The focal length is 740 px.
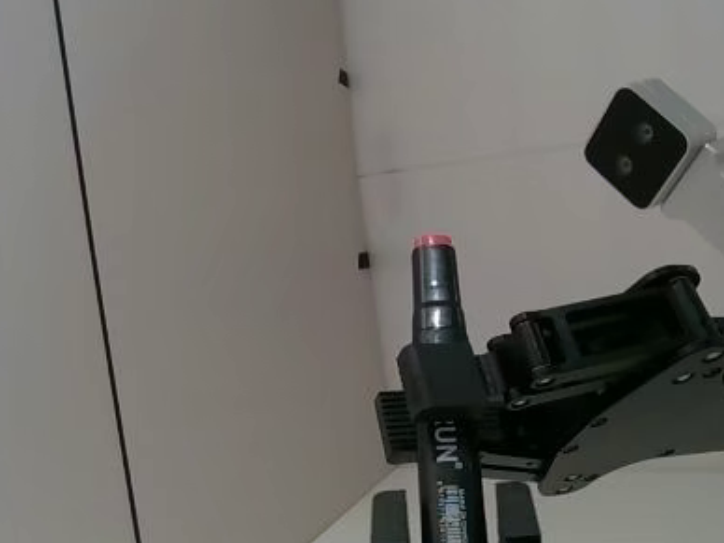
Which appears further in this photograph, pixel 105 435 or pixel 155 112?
pixel 155 112

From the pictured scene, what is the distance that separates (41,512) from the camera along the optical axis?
45.0 cm

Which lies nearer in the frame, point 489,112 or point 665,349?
point 665,349

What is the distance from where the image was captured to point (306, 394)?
2.381 feet

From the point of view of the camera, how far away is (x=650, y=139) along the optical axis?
0.297m

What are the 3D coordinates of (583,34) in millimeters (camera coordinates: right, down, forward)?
(229, -246, 743)

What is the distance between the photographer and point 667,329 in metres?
0.175

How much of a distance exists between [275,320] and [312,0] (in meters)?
0.341

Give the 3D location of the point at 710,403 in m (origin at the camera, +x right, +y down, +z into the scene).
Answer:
(0.096, 0.037, 0.195)

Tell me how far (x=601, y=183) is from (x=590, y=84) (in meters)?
0.103

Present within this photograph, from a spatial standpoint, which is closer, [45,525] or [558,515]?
[45,525]

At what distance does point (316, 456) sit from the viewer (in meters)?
0.734

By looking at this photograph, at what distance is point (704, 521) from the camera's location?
2.155ft

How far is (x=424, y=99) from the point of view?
0.822 metres

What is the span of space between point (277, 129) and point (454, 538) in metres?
0.584

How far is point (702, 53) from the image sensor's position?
0.697 meters

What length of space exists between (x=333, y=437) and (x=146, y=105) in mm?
388

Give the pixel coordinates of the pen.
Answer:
(441,318)
